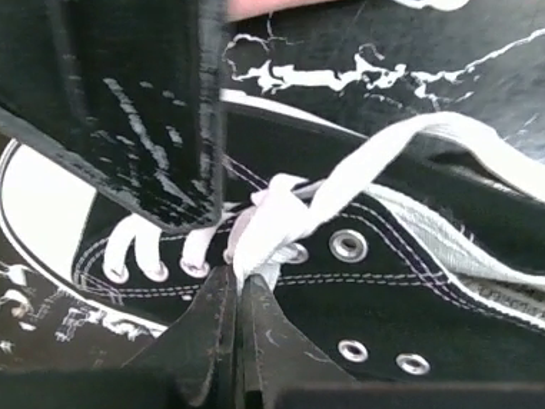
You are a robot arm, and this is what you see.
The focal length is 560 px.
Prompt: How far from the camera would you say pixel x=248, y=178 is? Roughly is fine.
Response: About 7 inches from the camera.

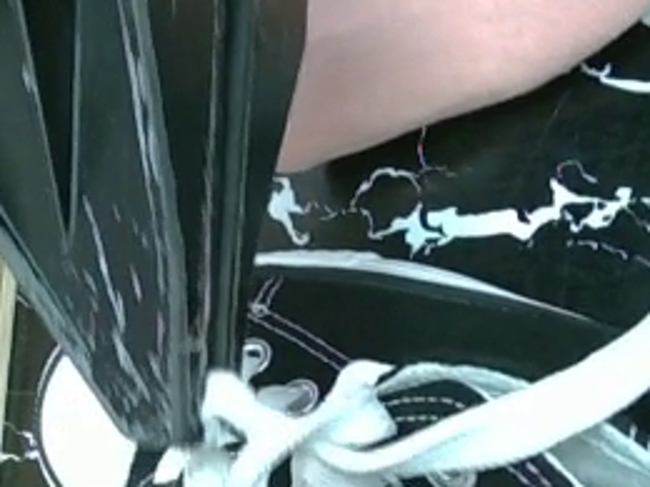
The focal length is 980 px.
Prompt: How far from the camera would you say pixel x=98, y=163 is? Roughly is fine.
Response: About 6 inches from the camera.

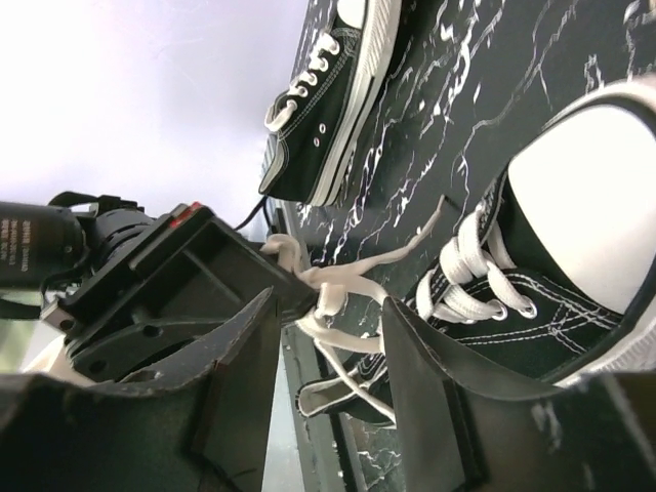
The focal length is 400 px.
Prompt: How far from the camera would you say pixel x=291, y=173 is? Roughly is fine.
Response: About 17 inches from the camera.

